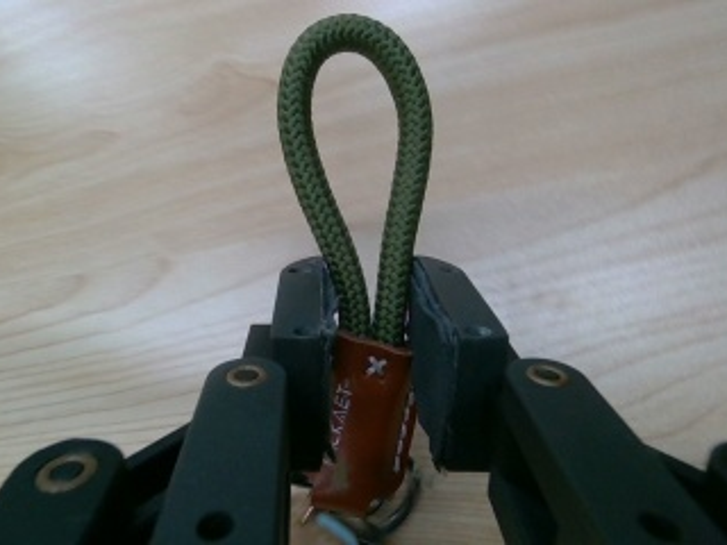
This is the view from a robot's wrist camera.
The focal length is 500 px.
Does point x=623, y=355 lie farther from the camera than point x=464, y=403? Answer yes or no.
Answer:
yes
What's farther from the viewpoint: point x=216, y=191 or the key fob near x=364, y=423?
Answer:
point x=216, y=191
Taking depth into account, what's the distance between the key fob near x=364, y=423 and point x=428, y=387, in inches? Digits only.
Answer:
0.6
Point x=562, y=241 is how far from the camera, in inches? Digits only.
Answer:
5.9
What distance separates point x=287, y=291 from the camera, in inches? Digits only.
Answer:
3.5
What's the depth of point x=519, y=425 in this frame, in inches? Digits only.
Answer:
2.7
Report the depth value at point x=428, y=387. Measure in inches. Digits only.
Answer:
3.4
